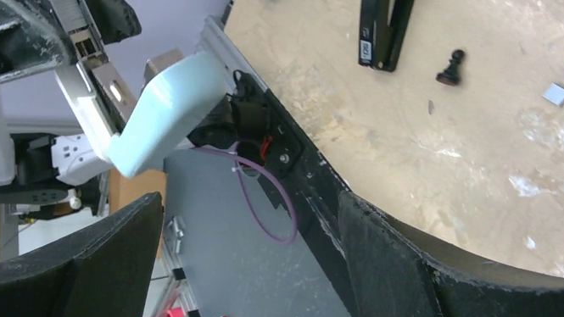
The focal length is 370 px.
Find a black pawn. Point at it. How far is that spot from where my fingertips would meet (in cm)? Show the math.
Where the fingertips would meet: at (246, 219), depth ~ 14.8 cm
Black pawn: at (447, 77), depth ~ 34.3 cm
Forward = object depth - fingertip depth = 34.3 - 14.8 = 19.5 cm
Right of the fingertips ~ 18.6 cm
Down from the fingertips ~ -9.8 cm
Straight-line distance = sqrt(forward**2 + right**2 + down**2) = sqrt(19.5**2 + 18.6**2 + (-9.8)**2) = 28.7 cm
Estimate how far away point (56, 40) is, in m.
0.157
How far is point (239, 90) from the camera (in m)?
0.635
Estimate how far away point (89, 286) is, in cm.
8.4
